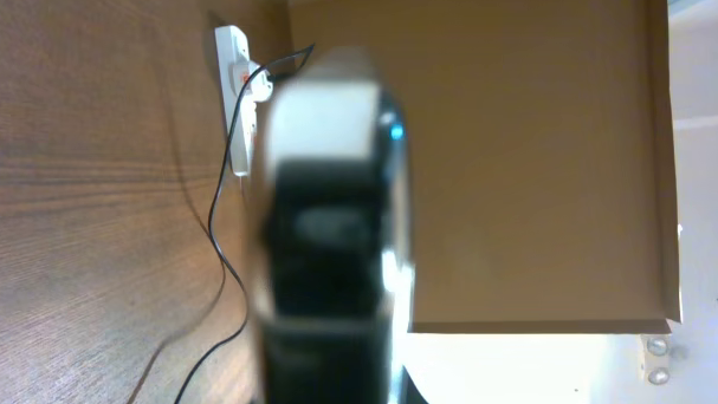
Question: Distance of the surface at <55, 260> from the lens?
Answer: 0.255 m

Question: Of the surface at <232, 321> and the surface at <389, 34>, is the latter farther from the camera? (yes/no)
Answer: Yes

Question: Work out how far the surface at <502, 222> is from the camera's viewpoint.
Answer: 0.886 m

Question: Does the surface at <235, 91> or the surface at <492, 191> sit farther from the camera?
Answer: The surface at <492, 191>

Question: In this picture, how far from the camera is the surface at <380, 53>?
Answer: 0.915 m

